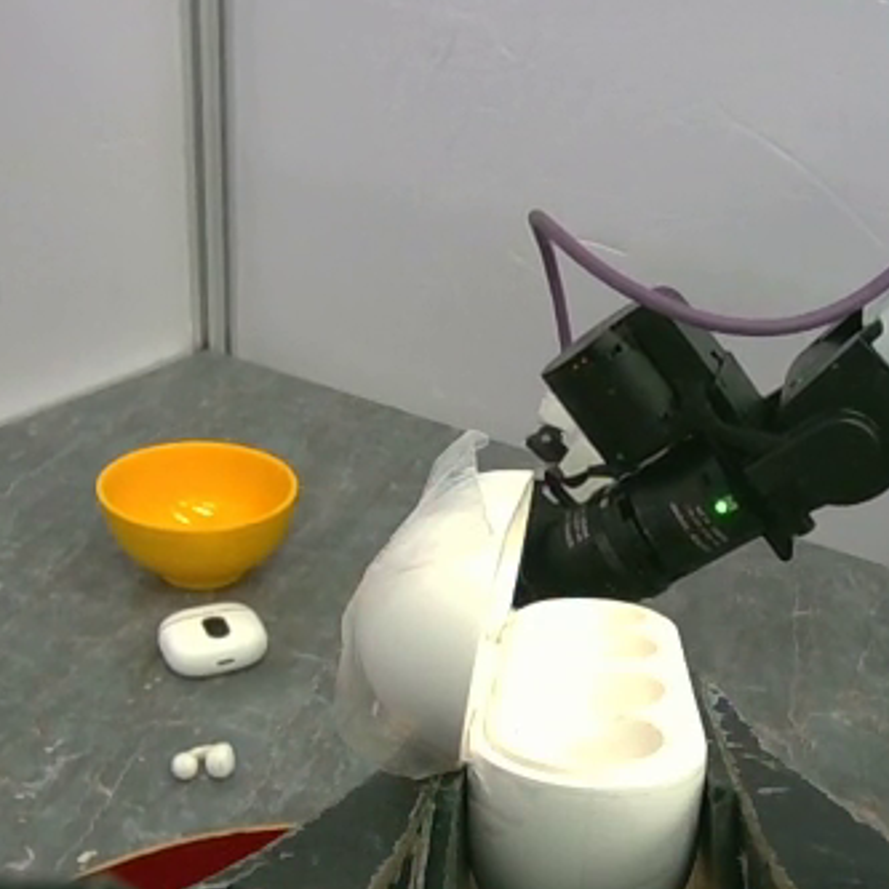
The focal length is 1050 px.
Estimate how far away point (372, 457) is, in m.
0.808
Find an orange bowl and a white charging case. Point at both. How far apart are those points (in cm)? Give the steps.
Orange bowl: at (222, 487), depth ≈ 65.3 cm
White charging case: at (567, 711), depth ≈ 10.9 cm
Offset across the image ≈ 24.3 cm
Depth offset = 65.3 − 10.9 = 54.4 cm
Total distance = √(offset across the image² + depth offset²) = √(24.3² + 54.4²) = 59.6 cm
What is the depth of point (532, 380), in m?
0.883
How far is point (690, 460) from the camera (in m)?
0.462
